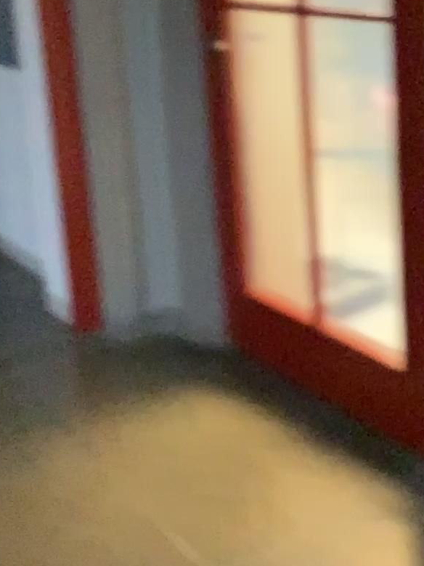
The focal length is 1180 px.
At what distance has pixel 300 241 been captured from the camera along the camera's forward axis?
3.84 metres

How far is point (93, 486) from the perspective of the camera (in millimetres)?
2989

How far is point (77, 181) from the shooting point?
3.80m

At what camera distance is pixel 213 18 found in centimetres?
346

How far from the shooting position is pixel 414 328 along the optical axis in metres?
2.92

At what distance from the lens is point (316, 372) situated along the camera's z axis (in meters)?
3.38

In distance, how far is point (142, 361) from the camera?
377 cm

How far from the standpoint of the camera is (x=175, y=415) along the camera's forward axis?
336cm

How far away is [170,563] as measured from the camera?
2.65 metres
